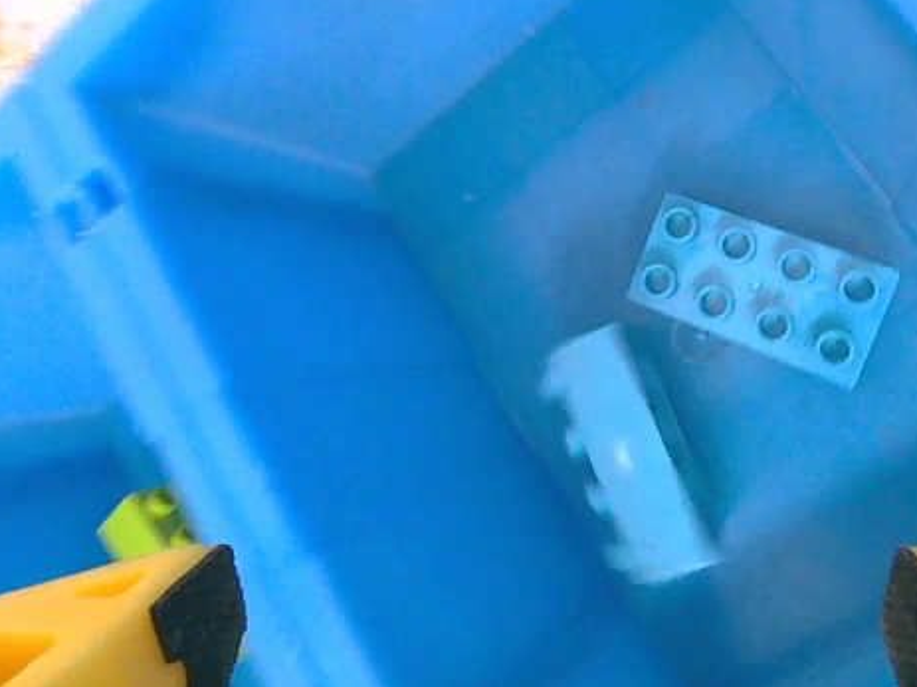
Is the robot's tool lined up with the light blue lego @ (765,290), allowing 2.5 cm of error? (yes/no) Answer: no
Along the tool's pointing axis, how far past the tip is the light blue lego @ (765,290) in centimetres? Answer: 11.5 cm
